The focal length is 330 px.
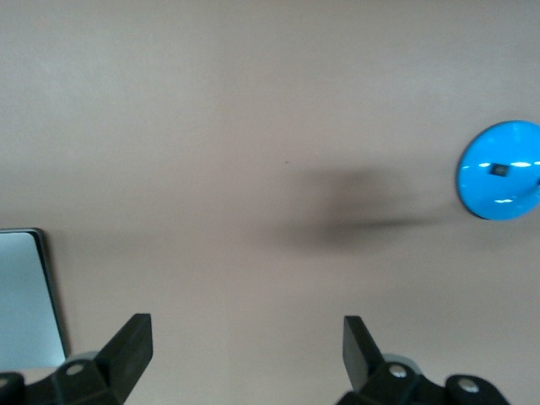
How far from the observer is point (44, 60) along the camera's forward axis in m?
0.38

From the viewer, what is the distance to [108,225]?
43.7cm

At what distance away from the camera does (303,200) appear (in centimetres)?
45.1

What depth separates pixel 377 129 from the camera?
43.4 cm

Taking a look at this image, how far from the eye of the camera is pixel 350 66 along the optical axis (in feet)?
1.35

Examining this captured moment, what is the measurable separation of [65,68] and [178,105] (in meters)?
0.14

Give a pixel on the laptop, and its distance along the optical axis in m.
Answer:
[26, 296], 0.444 m

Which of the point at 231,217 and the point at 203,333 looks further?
the point at 203,333

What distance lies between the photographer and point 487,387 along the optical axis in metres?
0.09

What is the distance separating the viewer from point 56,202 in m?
0.42

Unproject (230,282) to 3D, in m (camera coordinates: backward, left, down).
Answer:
(-0.474, 0.060, 0.114)

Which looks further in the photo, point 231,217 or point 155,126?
point 231,217

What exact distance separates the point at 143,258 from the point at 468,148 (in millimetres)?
475

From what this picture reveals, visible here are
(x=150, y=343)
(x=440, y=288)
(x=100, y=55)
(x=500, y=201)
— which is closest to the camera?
(x=150, y=343)

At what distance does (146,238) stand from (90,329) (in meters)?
0.17

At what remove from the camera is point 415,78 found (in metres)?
0.42

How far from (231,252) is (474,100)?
0.39 meters

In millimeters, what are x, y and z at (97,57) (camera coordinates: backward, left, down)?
(-384, 208, -174)
